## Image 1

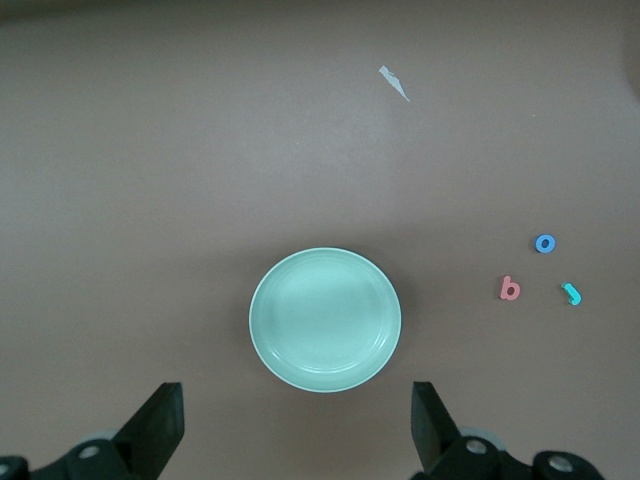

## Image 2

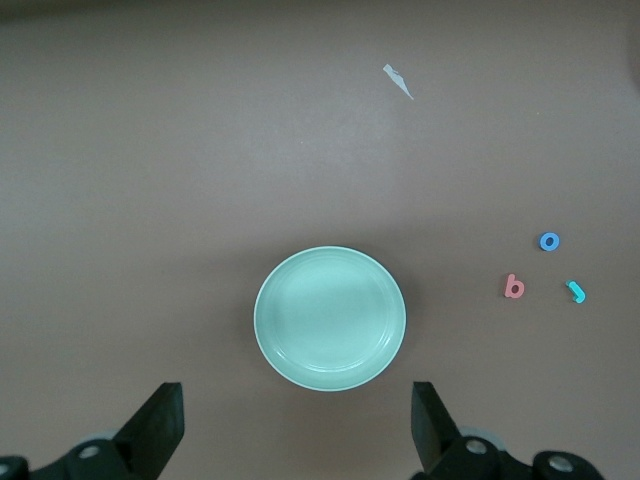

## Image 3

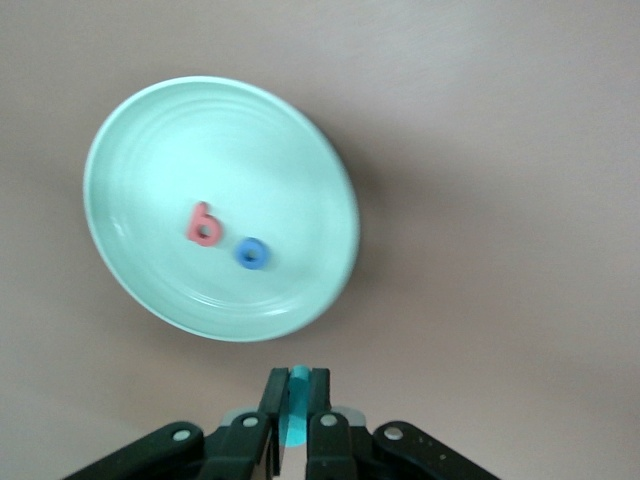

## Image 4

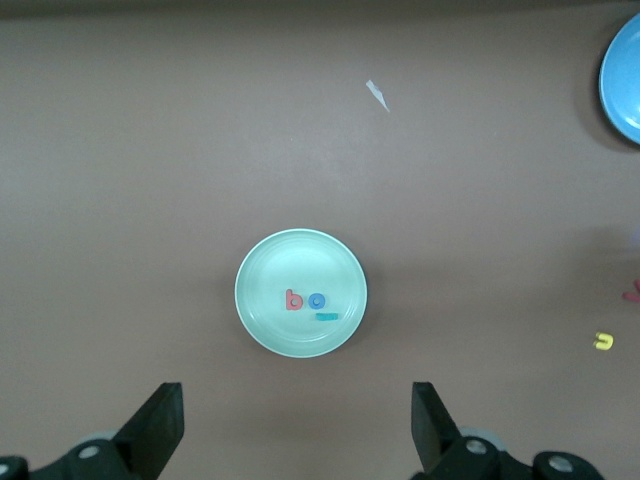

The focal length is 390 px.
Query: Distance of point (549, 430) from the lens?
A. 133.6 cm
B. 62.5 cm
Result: B
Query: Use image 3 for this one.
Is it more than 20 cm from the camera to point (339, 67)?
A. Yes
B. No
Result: A
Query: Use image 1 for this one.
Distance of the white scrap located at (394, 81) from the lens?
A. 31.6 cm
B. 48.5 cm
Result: B
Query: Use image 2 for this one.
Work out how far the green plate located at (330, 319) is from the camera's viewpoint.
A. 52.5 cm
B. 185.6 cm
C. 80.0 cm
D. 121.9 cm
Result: A
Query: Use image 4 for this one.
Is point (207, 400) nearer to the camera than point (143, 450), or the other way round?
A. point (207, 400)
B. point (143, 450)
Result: B
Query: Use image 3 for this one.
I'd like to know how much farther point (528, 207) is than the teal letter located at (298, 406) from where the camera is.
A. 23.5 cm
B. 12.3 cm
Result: B
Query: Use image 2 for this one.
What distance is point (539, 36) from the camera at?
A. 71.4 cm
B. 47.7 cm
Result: B
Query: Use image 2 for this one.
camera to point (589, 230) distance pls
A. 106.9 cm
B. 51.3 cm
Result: B
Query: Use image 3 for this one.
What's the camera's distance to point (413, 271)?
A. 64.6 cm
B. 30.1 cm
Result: B
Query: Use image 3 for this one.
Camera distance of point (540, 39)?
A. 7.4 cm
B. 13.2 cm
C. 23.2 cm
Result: C
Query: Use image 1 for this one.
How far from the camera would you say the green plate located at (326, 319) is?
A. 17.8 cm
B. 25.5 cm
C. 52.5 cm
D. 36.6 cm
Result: C
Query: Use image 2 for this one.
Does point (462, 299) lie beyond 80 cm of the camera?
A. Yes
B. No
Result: B
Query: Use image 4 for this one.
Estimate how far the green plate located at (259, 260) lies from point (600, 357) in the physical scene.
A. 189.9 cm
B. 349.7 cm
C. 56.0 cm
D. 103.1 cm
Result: C
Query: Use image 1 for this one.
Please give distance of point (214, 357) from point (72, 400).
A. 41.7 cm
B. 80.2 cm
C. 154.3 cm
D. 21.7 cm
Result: D
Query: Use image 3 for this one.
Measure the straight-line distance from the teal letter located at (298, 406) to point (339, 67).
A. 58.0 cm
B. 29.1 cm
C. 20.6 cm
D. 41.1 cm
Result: C
